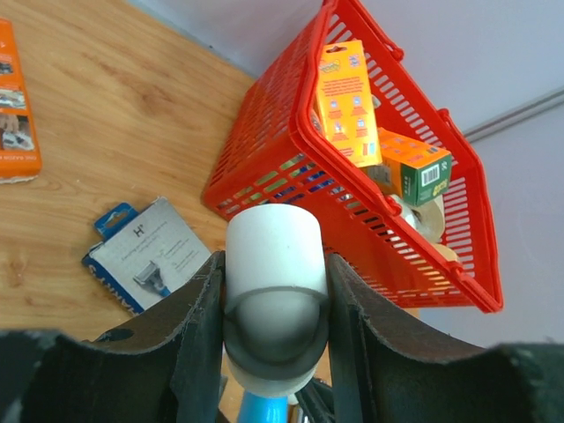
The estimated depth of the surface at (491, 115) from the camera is 89 centimeters.
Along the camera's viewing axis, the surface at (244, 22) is 64 centimeters out.
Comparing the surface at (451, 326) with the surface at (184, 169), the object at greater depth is the surface at (451, 326).
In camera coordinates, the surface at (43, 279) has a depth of 38 centimeters.
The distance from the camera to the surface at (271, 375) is 12 centimeters.
